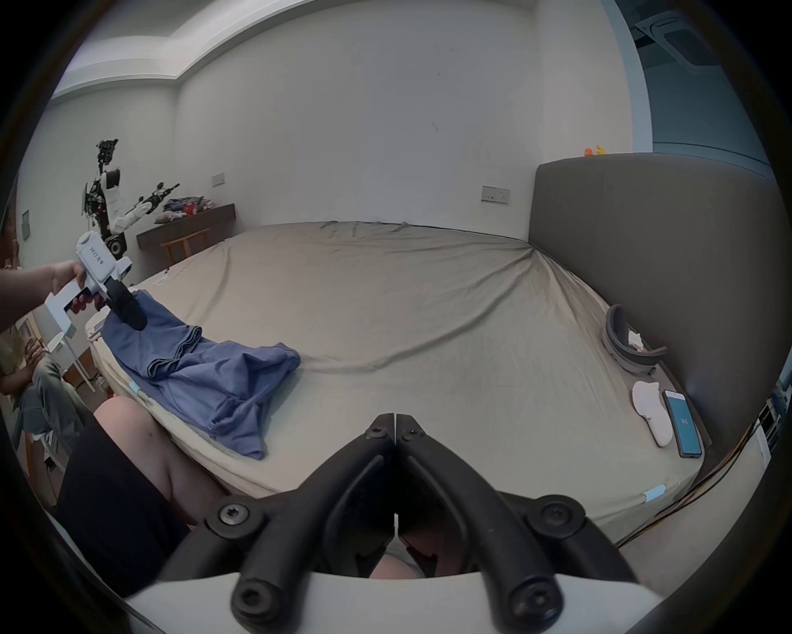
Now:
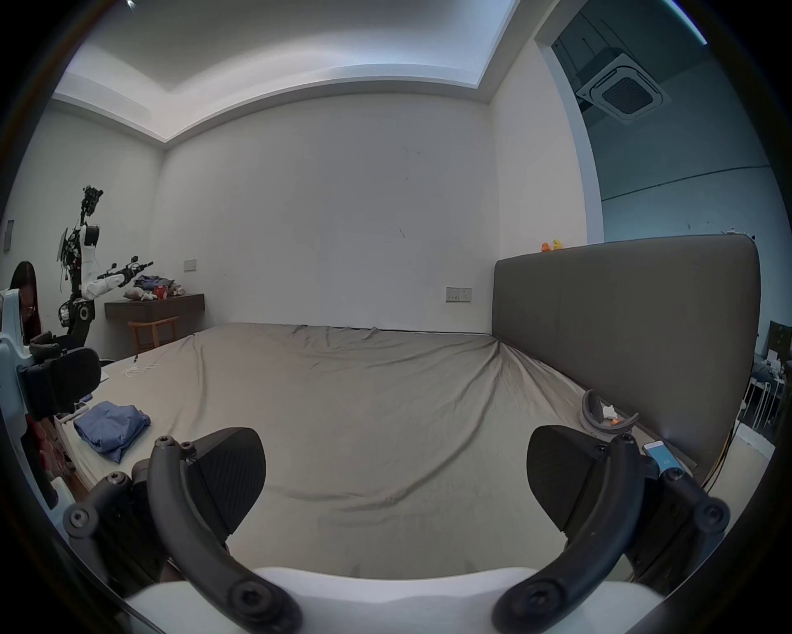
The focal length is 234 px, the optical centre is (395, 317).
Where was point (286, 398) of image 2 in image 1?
[299, 278]
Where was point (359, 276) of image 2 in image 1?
[389, 170]
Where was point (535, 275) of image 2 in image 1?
[575, 179]
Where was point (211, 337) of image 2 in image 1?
[240, 240]
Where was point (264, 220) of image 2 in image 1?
[289, 124]
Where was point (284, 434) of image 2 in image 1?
[287, 305]
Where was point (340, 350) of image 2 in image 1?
[363, 239]
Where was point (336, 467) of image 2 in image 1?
[326, 333]
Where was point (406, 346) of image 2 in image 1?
[433, 239]
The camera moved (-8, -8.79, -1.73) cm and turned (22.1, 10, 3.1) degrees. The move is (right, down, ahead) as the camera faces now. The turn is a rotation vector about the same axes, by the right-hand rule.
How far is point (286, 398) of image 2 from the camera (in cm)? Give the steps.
In image 1: (299, 278)
Lens distortion: too large to triangulate
Depth ≈ 59.7 cm
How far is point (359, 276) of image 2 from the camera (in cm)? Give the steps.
In image 1: (389, 170)
Lens distortion: too large to triangulate
Depth ≈ 149.6 cm
